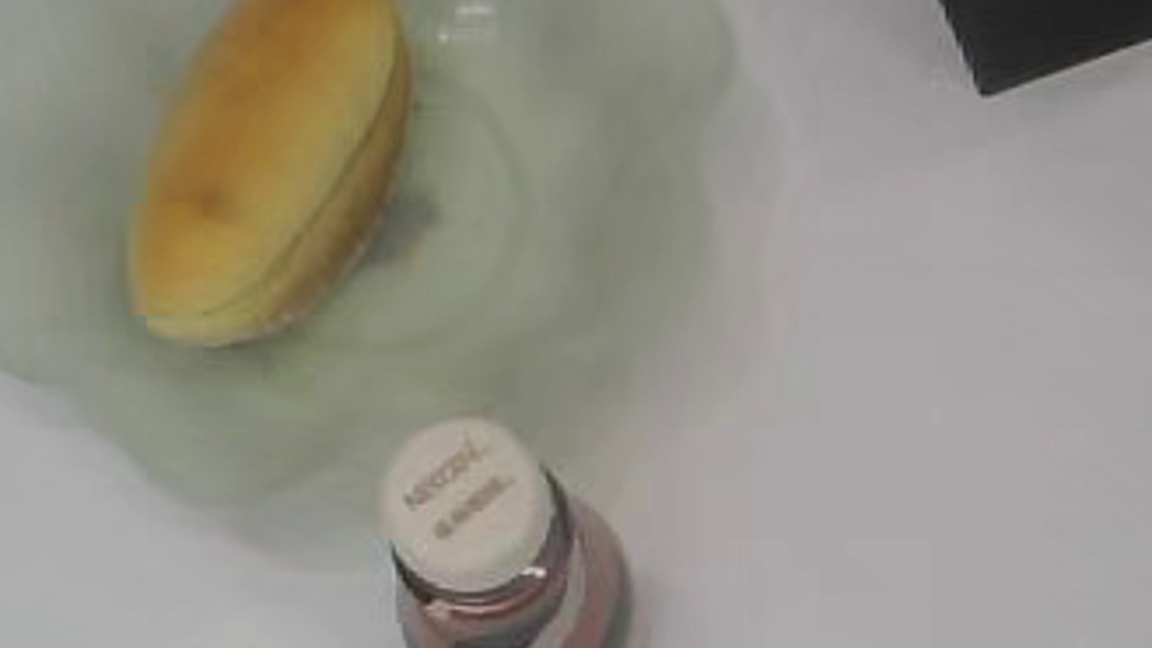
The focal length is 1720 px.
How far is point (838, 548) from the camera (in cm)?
48.7
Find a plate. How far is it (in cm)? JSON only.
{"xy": [512, 288], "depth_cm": 51.1}
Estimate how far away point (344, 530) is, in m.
0.497
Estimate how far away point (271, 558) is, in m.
0.496
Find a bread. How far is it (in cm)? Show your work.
Location: (281, 138)
Endpoints: (173, 105), (381, 205)
Size in the image = sqrt((381 - 173)**2 + (205 - 105)**2) = 231 px
Physical size ~ 6.2 cm
Depth = focal length * physical size / size in the image = 1720 * 6.2 / 231 = 46.2 cm
